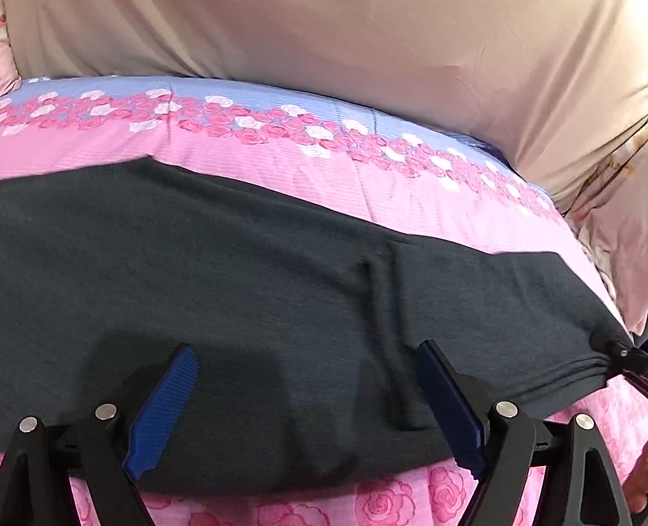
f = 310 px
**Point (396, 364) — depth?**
16.5 centimeters

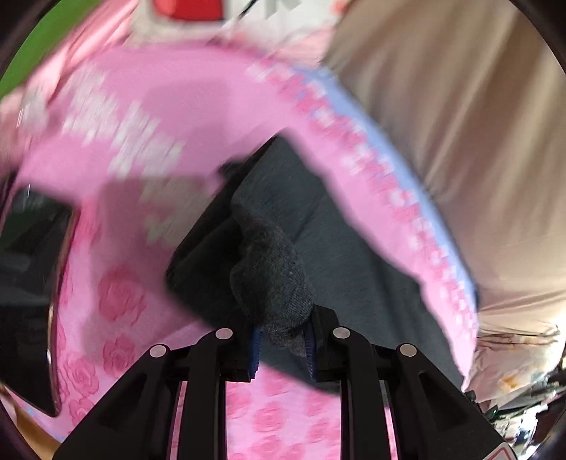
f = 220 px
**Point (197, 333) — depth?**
12.9 centimeters

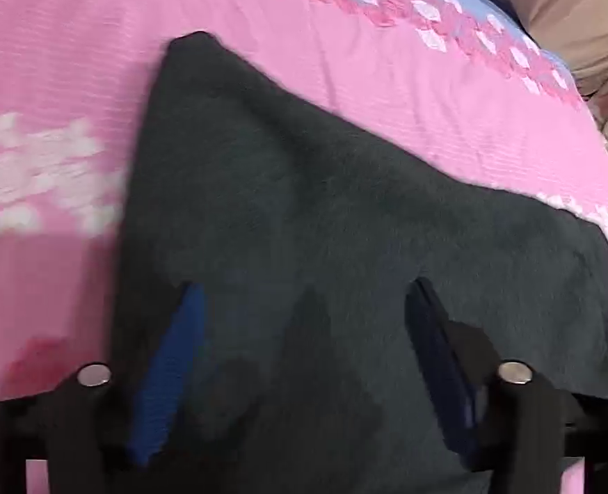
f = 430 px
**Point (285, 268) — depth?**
16.9 centimeters

